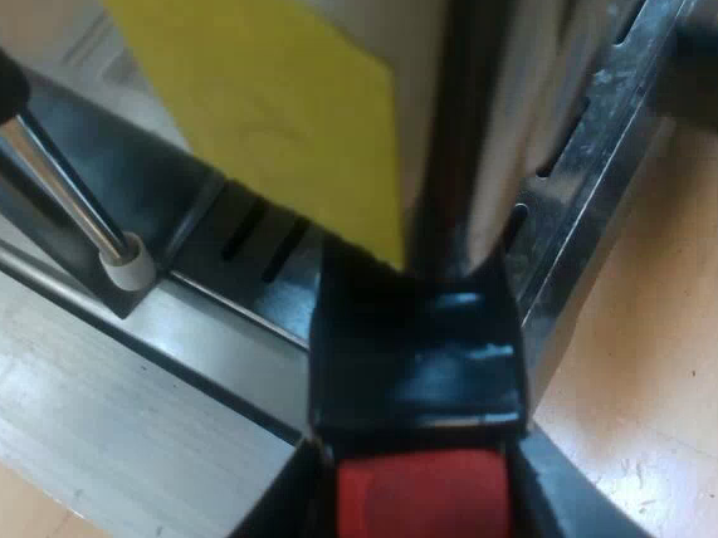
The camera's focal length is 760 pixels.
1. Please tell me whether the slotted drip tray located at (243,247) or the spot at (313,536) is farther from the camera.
The farther one is the slotted drip tray located at (243,247).
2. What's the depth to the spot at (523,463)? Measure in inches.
Close to 3.8 inches.
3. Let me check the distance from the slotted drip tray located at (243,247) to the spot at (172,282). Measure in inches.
Around 1.0 inches, point to point.
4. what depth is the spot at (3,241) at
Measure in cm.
It's 26.7 centimeters away.
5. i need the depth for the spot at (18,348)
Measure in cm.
Maybe 25.7 centimeters.
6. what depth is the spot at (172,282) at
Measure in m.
The camera is 0.259 meters from the spot at (172,282).
